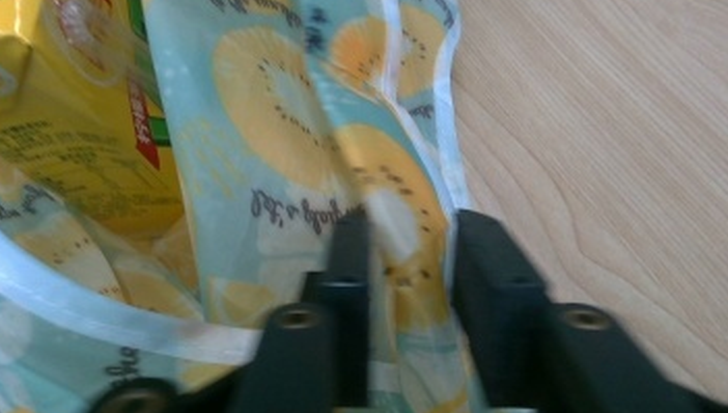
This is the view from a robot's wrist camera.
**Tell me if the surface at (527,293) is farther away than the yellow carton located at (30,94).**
no

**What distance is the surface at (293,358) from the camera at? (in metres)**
0.060 metres

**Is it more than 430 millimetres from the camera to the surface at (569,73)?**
no

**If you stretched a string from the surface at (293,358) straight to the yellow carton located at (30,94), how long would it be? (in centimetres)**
9.7 centimetres

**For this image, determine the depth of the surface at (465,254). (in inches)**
3.5 inches

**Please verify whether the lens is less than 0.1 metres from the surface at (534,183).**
no

